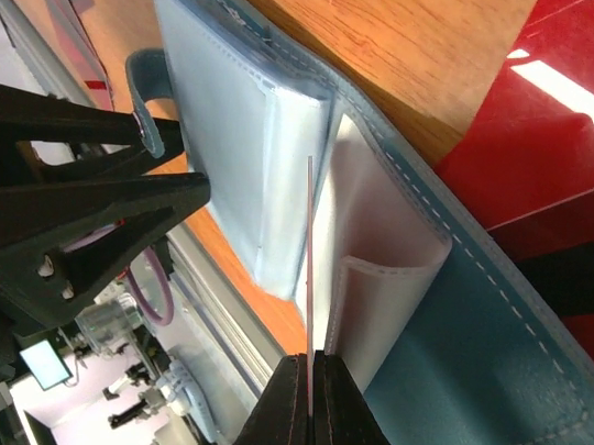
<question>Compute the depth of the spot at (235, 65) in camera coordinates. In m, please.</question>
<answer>The camera is separated from the spot at (235, 65) by 0.102 metres.</answer>
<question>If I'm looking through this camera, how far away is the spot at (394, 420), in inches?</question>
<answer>The spot at (394, 420) appears at a camera distance of 5.1 inches.</answer>
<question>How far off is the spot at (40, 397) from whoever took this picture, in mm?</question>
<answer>Along the camera's viewing axis, the spot at (40, 397) is 3251 millimetres out.</answer>
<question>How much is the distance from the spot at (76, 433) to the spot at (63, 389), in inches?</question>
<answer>The spot at (76, 433) and the spot at (63, 389) sit about 14.0 inches from each other.</answer>
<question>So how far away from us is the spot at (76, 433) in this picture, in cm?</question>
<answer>The spot at (76, 433) lies at roughly 306.4 centimetres from the camera.</answer>
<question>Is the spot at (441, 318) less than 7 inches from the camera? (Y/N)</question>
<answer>Y.</answer>
